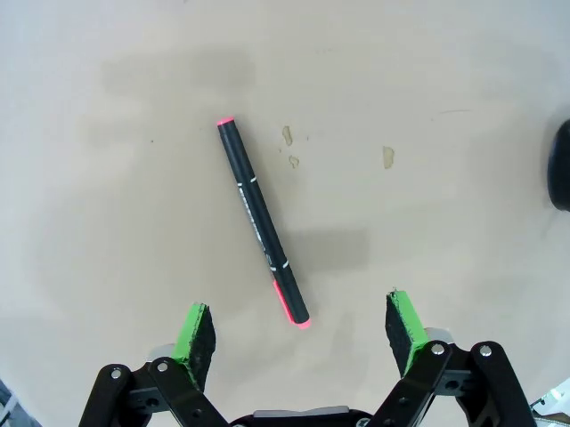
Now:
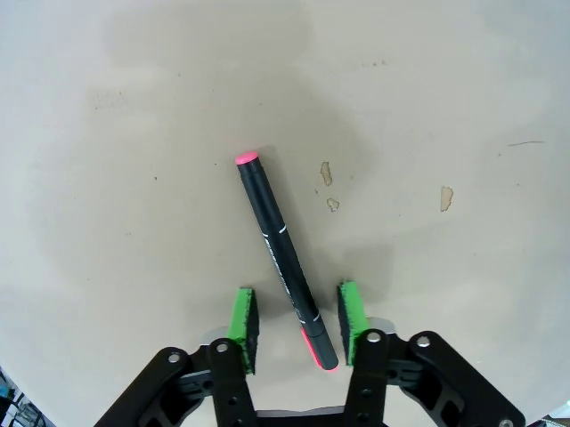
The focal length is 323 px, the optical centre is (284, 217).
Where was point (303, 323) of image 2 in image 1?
[274, 270]
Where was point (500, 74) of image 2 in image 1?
[426, 56]
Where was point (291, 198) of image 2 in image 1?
[260, 156]
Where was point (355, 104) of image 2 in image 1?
[308, 81]
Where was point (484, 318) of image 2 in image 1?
[441, 277]
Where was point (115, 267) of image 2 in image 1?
[109, 224]
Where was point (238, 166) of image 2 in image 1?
[218, 127]
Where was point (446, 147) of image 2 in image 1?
[384, 114]
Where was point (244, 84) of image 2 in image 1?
[224, 67]
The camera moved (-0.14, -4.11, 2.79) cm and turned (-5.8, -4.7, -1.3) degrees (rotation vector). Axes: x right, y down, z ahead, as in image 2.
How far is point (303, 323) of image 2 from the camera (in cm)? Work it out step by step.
Match in image 1: (274, 270)
Lens distortion: small
With the camera's turn undone = (274, 270) rotated by (5.8, 4.7, 1.3) degrees = (300, 237)
Shift in y = 237 - 323 = -86 px
Pixels from centre = 237 - 217 = 20 px
Depth = (focal length * move down - pixels from centre * move ahead) / shift = (323 * (-4.11) - 20 * 2.79) / (-86) = (-1327.53 - 55.8) / (-86) = -1383.33 / (-86) = 16.1 cm
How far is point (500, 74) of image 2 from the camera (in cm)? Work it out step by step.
Match in image 1: (426, 56)
Lens distortion: too large to triangulate
Depth by eye: about 11.2 cm
